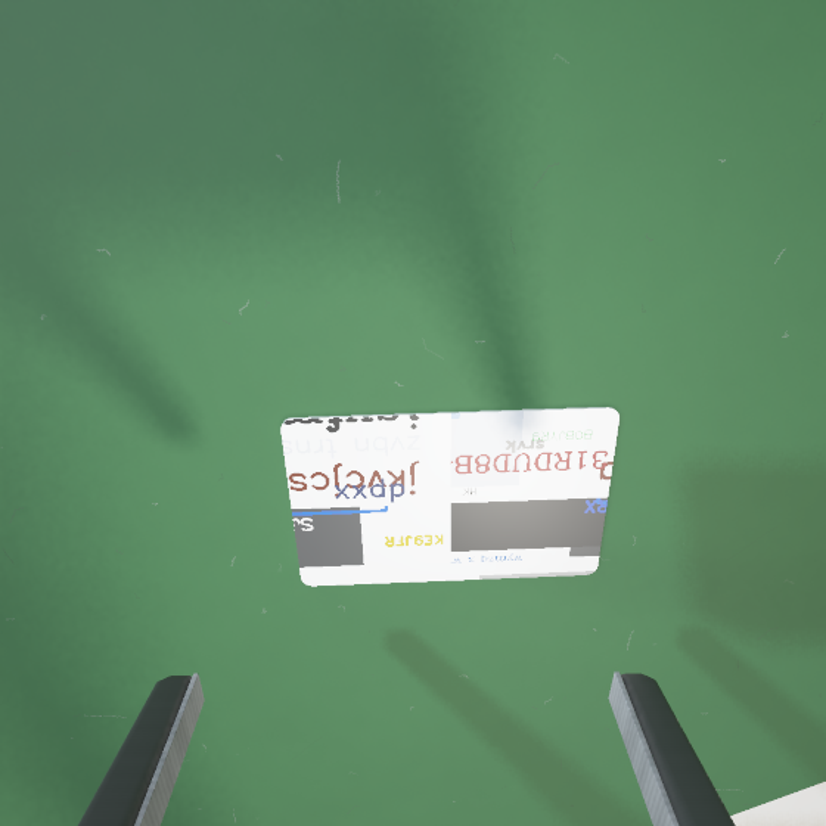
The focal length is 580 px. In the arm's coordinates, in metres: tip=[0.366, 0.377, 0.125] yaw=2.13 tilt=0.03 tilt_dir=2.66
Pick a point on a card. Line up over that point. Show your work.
Card: at (449, 494)
Going straight down, the gripper lands at: (402, 519)
Error right in the picture ~ 0.012 m
Error up in the picture ~ 0.008 m
Picture right, in the arm's axes = (cos(yaw), sin(yaw)) = (cos(2.13), sin(2.13)) = (-0.531, 0.848)
Picture up, in the arm's axes = (-sin(yaw), cos(yaw)) = (-0.848, -0.531)
Move = error right * picture right + error up * picture up = 0.012 * (-0.531, 0.848) + 0.008 * (-0.848, -0.531) = (-0.013, 0.006) m
Goal = tip + move = (0.366, 0.377) + (-0.013, 0.006) = (0.353, 0.383) m
Distance to move = sqrt((-0.013)**2 + 0.006**2) = 0.014 m
Already lined up (within 0.02 m)? 0.014 < 0.02, so yes
